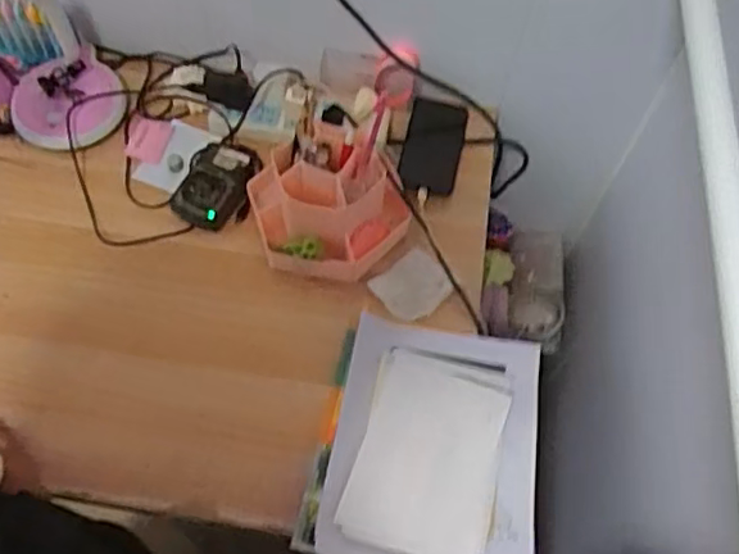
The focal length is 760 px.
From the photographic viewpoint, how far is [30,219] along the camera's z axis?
93.5cm

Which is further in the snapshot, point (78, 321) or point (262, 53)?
point (262, 53)

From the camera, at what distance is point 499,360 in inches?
33.11

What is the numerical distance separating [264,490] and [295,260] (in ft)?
0.86

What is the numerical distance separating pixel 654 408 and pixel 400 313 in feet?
2.23

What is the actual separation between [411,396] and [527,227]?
584mm

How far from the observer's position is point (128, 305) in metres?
0.88

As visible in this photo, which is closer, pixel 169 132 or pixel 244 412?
pixel 244 412

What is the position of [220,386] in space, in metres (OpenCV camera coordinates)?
(-0.164, 0.120, 0.829)

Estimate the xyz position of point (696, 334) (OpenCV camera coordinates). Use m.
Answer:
(0.542, 0.095, 1.254)

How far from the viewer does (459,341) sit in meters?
0.85

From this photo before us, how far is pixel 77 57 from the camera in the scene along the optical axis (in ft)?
3.22

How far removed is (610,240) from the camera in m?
1.26

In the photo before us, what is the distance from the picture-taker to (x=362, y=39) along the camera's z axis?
3.117 feet

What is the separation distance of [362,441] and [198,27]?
603mm

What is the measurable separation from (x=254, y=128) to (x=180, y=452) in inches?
16.17

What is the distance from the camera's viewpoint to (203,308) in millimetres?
877

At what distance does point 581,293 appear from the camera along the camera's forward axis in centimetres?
136.1

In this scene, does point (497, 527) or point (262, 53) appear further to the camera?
point (262, 53)

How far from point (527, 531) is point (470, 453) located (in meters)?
0.09

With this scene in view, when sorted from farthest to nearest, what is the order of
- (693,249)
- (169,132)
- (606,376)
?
(606,376)
(693,249)
(169,132)

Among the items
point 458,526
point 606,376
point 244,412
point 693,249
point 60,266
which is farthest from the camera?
point 606,376

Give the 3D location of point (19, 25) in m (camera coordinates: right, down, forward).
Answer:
(-0.468, -0.337, 1.010)
